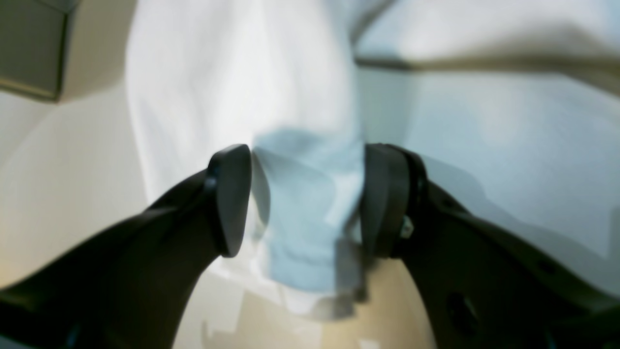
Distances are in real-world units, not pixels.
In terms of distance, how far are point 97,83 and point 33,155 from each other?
0.150m

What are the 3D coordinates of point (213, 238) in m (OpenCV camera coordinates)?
(-0.033, 0.020, 0.086)

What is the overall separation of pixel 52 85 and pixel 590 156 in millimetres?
416

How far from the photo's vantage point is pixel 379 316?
10.6cm

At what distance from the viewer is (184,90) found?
165 millimetres

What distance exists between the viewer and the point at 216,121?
0.152 meters

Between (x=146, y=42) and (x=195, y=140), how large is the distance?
0.093m

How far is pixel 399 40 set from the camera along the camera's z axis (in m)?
0.117

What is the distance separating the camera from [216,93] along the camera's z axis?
15.3 cm

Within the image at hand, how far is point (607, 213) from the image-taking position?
0.079 m

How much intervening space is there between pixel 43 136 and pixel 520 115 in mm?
430

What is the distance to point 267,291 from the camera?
12.6 cm

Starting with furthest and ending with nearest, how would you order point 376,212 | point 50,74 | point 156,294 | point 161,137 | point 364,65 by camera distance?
1. point 50,74
2. point 161,137
3. point 364,65
4. point 376,212
5. point 156,294

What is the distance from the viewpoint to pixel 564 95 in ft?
0.288

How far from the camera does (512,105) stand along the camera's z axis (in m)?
0.094

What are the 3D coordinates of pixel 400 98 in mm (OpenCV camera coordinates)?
(37, -34, 114)

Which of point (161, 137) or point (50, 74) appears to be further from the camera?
point (50, 74)

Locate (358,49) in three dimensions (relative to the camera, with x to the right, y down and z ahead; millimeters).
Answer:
(20, -59, 122)

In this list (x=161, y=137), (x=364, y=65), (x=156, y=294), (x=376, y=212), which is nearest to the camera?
(x=156, y=294)

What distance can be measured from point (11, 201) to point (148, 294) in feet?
1.384

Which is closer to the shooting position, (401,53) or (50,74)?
(401,53)

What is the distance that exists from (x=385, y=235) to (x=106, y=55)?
0.984 ft

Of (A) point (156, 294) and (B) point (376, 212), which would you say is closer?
(A) point (156, 294)
